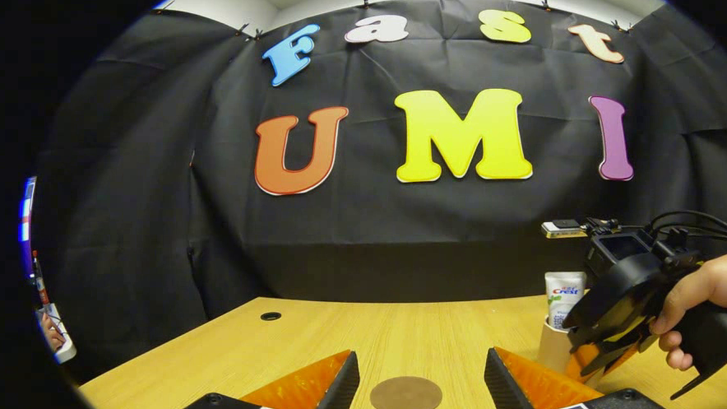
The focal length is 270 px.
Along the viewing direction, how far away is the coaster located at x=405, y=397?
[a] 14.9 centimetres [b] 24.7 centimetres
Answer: b
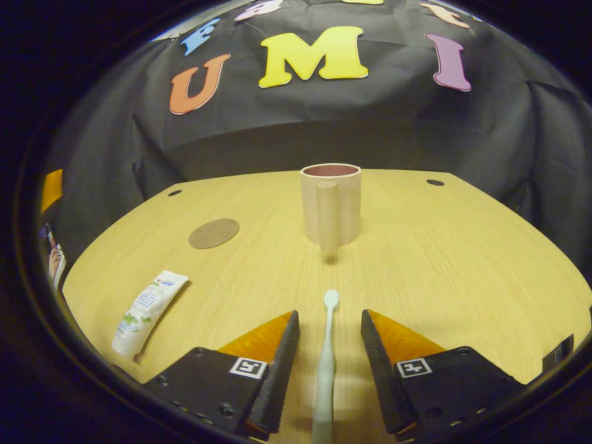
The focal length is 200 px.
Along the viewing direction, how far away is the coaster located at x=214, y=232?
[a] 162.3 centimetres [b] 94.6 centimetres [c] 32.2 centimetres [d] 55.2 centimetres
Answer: c
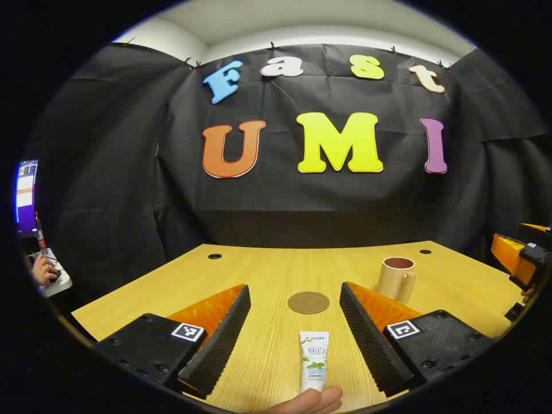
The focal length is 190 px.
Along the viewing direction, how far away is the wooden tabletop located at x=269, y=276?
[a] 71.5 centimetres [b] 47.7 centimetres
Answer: b
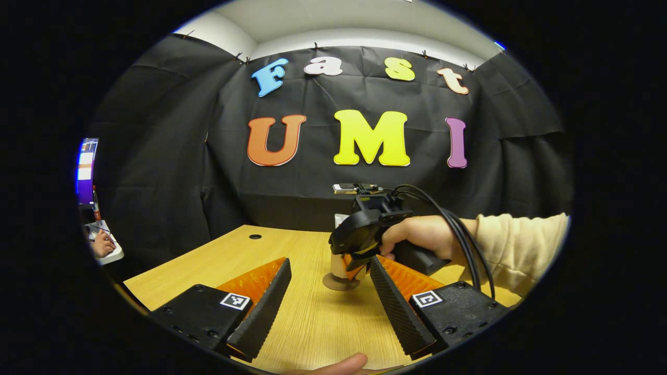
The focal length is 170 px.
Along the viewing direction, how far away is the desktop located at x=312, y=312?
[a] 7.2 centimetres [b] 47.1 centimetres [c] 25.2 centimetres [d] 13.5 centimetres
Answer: c
